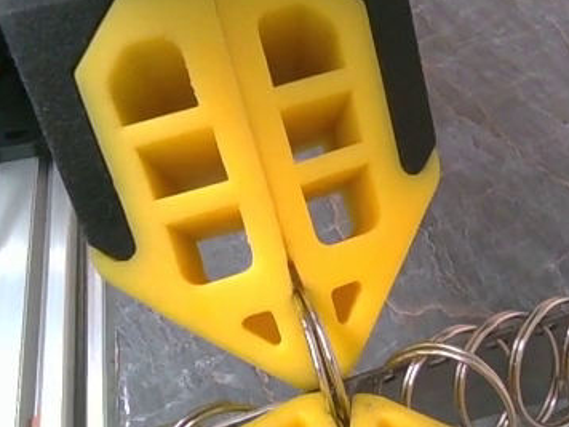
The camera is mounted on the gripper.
What's the range from the camera to point (251, 194)?
A. 4cm
B. 3cm
C. 6cm
D. 9cm
-> D.
What's the range from the camera to point (229, 290)?
A. 13cm
B. 9cm
-> B.
What's the range from the camera to point (312, 40)?
A. 9cm
B. 17cm
-> A.
What's the range from the camera to point (127, 280)?
A. 16cm
B. 9cm
C. 3cm
D. 5cm
-> B.
